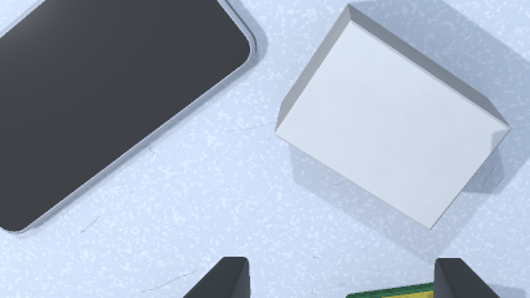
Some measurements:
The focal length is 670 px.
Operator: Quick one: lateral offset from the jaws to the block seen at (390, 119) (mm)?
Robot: 18 to the right
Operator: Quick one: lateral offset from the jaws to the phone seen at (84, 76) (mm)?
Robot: 107 to the left
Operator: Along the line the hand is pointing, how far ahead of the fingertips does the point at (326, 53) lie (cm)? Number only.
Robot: 9.6
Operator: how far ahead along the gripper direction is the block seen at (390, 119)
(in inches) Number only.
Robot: 3.6
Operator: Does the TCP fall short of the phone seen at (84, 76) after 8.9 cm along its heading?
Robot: Yes.
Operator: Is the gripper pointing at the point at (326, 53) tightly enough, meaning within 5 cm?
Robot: Yes.
